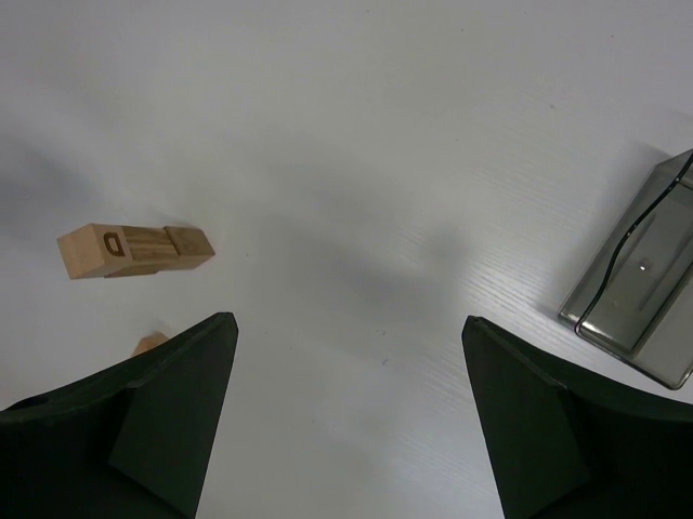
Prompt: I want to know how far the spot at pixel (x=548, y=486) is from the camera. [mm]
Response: It's 86 mm away.

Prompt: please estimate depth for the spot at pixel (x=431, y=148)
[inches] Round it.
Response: About 15 in from the camera.

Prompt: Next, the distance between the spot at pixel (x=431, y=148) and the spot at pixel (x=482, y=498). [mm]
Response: Around 319 mm, point to point.

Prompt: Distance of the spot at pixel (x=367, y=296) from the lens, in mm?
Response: Its depth is about 395 mm.

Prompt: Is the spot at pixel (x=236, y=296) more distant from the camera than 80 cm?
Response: No

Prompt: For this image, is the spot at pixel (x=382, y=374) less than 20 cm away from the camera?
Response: No

